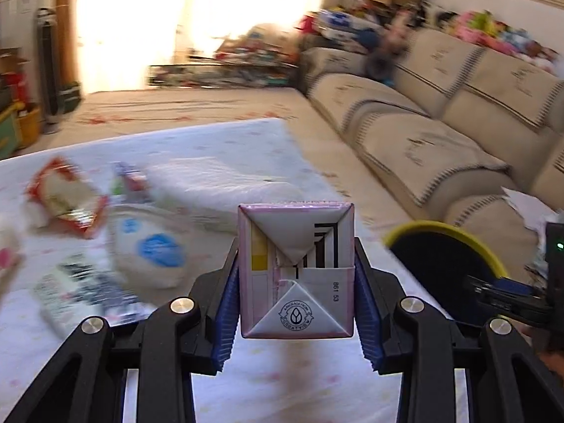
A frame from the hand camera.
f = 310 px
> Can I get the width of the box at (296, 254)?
1.4 in
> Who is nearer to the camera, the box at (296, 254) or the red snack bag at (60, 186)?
The box
